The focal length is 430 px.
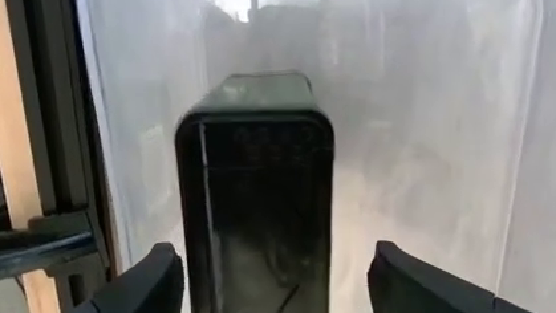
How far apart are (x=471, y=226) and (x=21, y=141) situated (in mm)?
187

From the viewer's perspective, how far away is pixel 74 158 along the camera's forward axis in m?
0.167

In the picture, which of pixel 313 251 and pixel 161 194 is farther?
pixel 161 194

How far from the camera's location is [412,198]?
182 millimetres

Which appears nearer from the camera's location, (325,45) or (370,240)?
(325,45)

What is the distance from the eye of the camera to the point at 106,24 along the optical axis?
0.526 feet

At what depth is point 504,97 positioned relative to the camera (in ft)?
0.565

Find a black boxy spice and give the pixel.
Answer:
[258, 214]

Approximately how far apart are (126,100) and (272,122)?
104 mm

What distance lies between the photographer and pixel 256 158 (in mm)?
85

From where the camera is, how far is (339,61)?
0.166 m

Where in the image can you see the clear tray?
[443, 106]

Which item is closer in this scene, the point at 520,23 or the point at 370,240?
the point at 520,23

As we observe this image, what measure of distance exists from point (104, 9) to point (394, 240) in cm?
14.9

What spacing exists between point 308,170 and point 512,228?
14.0 cm

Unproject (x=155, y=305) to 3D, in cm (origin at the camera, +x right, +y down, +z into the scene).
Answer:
(-2.3, 2.8, 7.6)

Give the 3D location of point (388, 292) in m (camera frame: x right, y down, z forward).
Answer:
(0.024, 0.030, 0.094)

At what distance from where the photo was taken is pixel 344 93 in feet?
0.556

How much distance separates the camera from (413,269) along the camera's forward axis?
0.088 m
